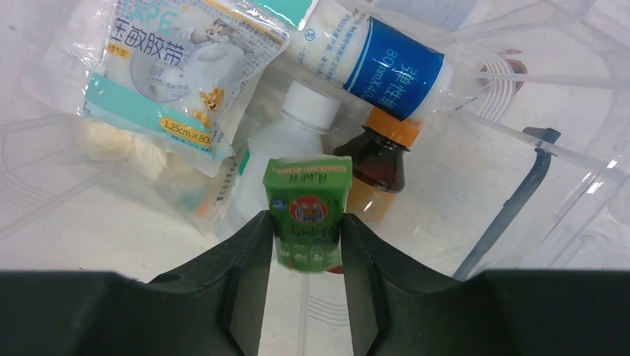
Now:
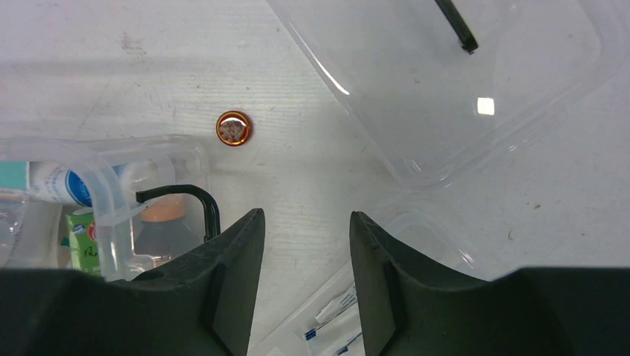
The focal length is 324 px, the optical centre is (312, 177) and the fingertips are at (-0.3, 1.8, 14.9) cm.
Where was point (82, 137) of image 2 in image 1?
out of view
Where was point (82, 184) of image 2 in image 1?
[387, 61]
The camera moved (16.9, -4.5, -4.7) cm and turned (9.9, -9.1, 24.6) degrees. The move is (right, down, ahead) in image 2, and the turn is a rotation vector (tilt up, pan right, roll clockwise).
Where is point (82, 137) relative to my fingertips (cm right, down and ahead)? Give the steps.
Match in image 1: out of view, so can't triangulate
Depth ≈ 24.7 cm
Right of the camera ≈ -17.9 cm
Down from the camera ≈ -3.1 cm
Offset = (right, down, depth) - fingertips = (-17.9, -3.1, 24.7) - (-0.3, 1.8, 14.9) = (-17.6, -4.9, 9.8) cm
Is that point where the fingertips would close? no
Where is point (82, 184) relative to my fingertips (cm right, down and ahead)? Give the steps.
Match in image 1: (387, 61)
Lens distortion: small
Without the rotation = (387, 61) rotated by (-9.9, 9.1, -24.6) degrees = (393, 86)
Disparity in x = 393 - 82 = 311 px
Pixels from centre = 393 - 312 = 81 px
Depth = (focal length * move right - pixels from centre * move ahead) / disparity = (324 * 16.9 - 81 * (-4.7)) / 311 = (5475.6 - (-380.7)) / 311 = 5856.3 / 311 = 18.8 cm
Right of the camera ≈ -13.6 cm
Down from the camera ≈ 0.4 cm
Offset = (right, down, depth) - fingertips = (-13.6, 0.4, 18.8) - (-0.3, 1.8, 14.9) = (-13.3, -1.4, 3.9) cm
Is that point where the fingertips would close? no
